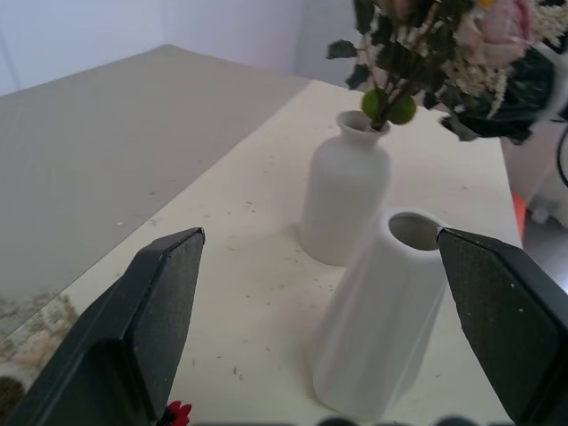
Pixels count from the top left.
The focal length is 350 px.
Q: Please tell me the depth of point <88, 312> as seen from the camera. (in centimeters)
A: 6.3 cm
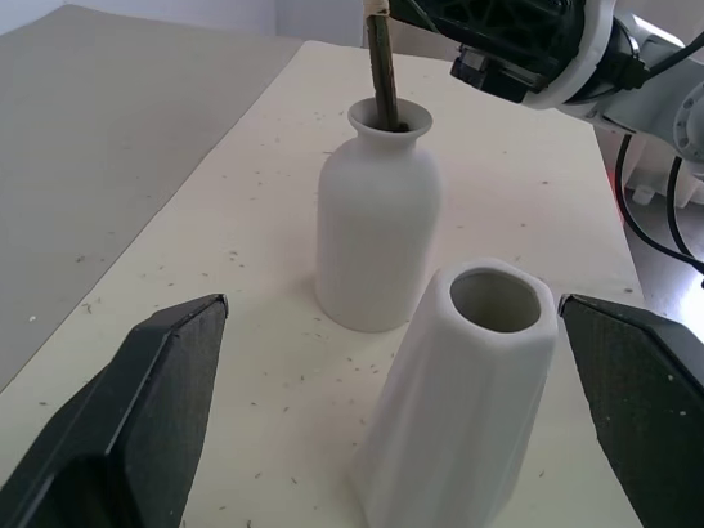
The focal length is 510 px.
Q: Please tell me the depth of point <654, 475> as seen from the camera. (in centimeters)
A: 7.4 cm
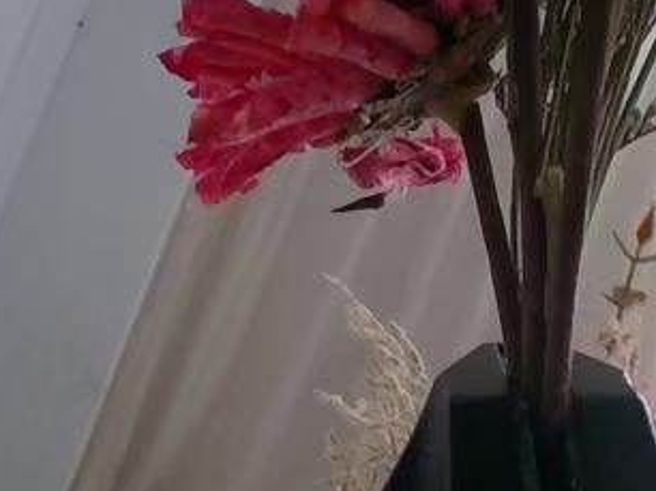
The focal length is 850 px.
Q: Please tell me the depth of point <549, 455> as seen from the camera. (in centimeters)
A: 7.0 cm
